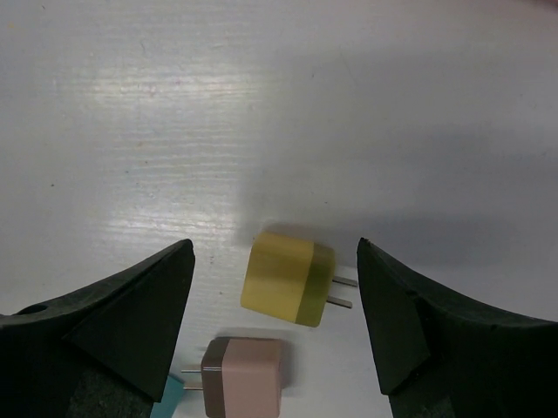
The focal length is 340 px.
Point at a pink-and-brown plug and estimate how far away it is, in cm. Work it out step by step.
Pixel: (244, 376)
Edge pixels: (200, 377), (281, 379)
Apparent size = √((281 − 200)² + (379 − 377)²) = 81 px
Real size ≈ 4.6 cm
Distance = focal length × real size ÷ apparent size = 340 × 4.6 ÷ 81 = 19.3 cm
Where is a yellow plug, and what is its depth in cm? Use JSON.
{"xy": [287, 277], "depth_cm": 17.7}
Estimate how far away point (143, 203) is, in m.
0.202
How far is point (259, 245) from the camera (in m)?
0.183
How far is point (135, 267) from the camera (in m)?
0.110
